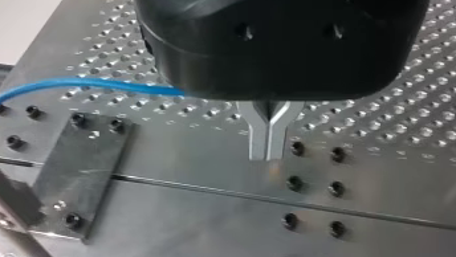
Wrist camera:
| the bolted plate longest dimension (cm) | 10 |
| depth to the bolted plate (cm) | 29 |
